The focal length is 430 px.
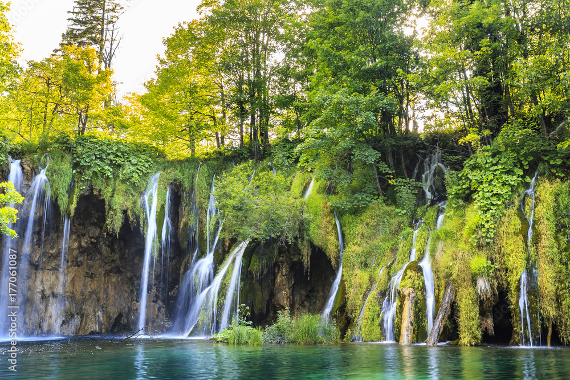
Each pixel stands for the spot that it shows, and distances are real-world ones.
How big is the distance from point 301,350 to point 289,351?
1.55 feet

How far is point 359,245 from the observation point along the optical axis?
49.9 feet

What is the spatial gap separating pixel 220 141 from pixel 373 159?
11799 millimetres

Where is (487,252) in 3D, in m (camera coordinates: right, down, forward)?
(5.53, 1.72, 11.80)

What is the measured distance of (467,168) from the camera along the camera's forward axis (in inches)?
544

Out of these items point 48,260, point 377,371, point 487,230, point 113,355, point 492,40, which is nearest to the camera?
point 377,371

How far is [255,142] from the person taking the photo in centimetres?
2280

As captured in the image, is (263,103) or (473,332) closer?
(473,332)

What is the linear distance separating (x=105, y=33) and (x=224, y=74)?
12.8 metres

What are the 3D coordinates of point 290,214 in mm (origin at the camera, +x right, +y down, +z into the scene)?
(200, 907, 15961)

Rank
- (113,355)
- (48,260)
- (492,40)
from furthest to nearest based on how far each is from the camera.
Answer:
(48,260) → (492,40) → (113,355)

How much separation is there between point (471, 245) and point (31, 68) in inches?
889

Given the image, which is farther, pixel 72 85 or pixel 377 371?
pixel 72 85

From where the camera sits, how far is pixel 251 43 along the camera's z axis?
80.0 feet

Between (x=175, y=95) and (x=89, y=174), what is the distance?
19.3 feet

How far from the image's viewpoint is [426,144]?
664 inches

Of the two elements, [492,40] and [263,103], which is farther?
[263,103]

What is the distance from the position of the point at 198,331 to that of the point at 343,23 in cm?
1413

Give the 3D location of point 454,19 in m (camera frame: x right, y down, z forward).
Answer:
(5.89, -5.94, 14.98)

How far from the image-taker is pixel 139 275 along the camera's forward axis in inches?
821

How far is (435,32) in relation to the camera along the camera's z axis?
15.9m

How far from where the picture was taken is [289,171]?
66.8ft

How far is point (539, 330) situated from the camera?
10.3m
